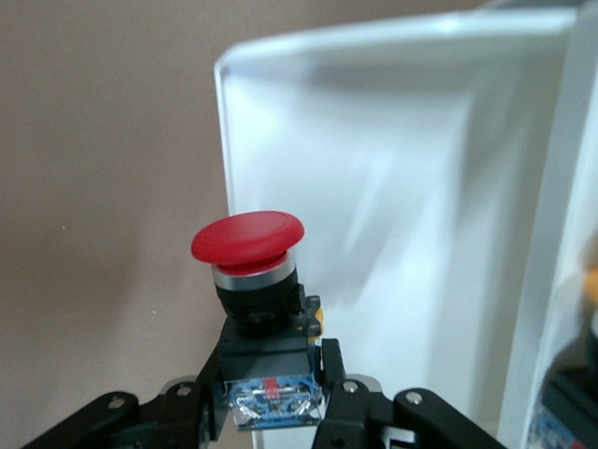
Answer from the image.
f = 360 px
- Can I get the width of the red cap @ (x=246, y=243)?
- About 3.9 centimeters
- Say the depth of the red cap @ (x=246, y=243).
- About 11.9 centimeters
